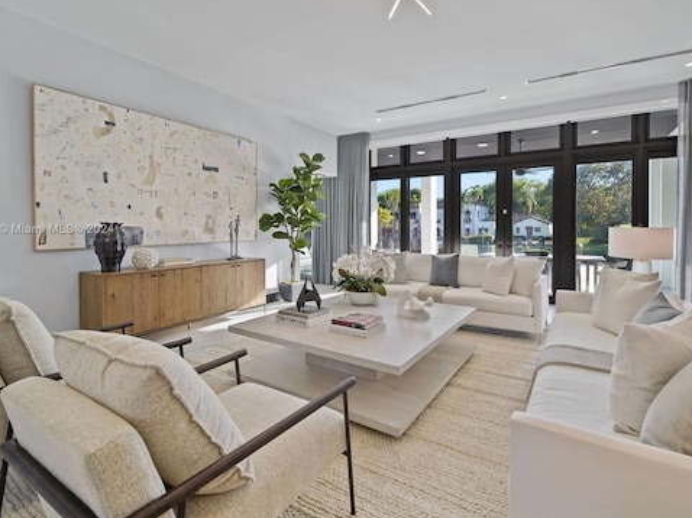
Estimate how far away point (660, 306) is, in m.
1.832
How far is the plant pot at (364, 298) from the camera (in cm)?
298.8
